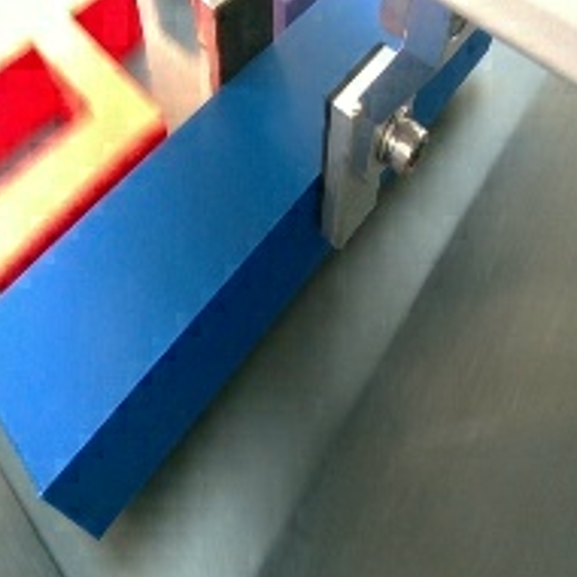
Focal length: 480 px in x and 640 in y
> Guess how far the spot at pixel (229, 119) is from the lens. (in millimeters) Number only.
130
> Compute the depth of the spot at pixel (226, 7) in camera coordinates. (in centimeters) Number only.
12.6
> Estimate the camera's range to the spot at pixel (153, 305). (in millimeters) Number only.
107
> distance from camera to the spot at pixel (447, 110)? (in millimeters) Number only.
203
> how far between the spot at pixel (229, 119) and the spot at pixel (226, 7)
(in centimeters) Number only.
2.3
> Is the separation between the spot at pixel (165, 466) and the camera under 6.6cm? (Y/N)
N
